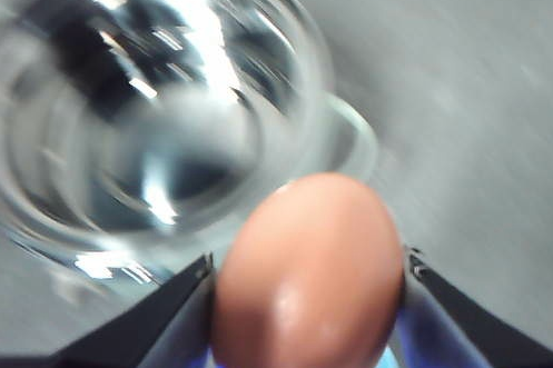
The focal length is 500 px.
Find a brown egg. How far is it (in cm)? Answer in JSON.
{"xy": [309, 284], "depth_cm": 12.1}
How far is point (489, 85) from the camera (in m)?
0.483
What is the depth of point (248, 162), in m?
0.414
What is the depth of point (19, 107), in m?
0.333
